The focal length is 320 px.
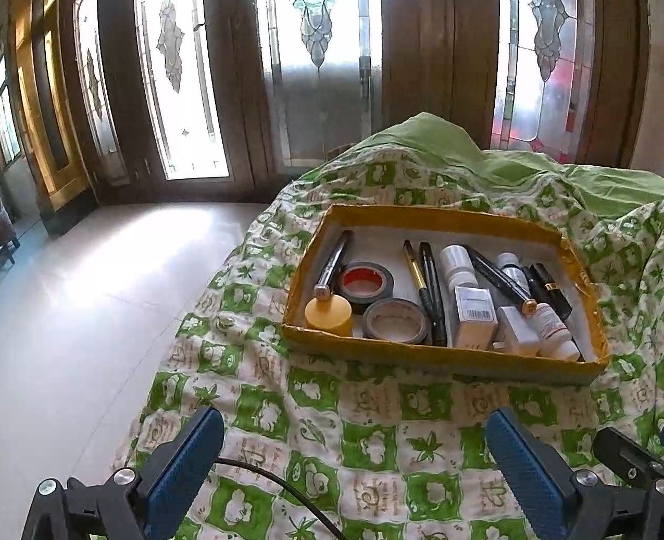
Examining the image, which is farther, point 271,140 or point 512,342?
point 271,140

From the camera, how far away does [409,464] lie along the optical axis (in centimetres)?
19.2

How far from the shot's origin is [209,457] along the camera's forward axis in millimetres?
83

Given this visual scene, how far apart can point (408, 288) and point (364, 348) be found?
105 mm

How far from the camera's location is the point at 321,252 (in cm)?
35.0

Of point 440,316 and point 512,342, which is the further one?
point 440,316

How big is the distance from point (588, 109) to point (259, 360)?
1.31 meters

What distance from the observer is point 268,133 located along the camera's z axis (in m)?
1.38

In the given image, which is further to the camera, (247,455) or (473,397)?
(473,397)

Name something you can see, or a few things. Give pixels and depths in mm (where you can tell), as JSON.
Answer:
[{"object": "pens", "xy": [422, 285], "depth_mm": 308}, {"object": "black cable", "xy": [340, 536]}, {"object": "yellow cap", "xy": [327, 314], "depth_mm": 264}, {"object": "yellow-edged tray", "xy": [464, 357], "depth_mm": 223}, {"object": "green-and-white quilt", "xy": [371, 456], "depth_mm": 200}, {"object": "marker", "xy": [332, 264], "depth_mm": 308}]

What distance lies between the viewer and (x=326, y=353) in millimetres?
262

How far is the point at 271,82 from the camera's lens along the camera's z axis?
121.1cm

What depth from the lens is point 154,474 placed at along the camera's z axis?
6.0 cm

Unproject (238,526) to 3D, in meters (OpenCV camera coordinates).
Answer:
(-0.065, 0.162, 0.151)

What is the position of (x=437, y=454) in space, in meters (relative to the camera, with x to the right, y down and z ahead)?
(0.076, 0.133, 0.195)

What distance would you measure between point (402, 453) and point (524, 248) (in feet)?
0.94

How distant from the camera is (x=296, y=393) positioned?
0.775ft

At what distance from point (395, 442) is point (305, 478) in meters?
0.07
